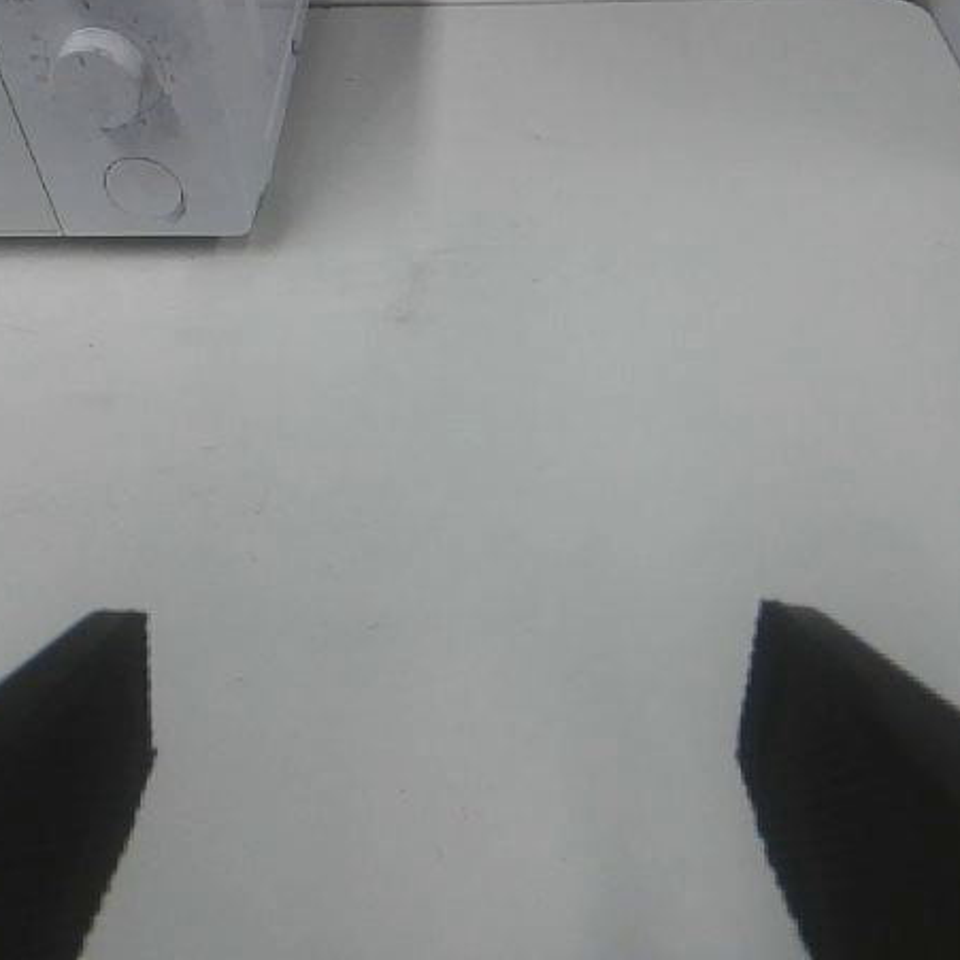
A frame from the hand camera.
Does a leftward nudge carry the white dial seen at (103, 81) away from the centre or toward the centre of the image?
Away from the centre.
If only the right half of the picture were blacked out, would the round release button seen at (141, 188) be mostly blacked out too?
No.
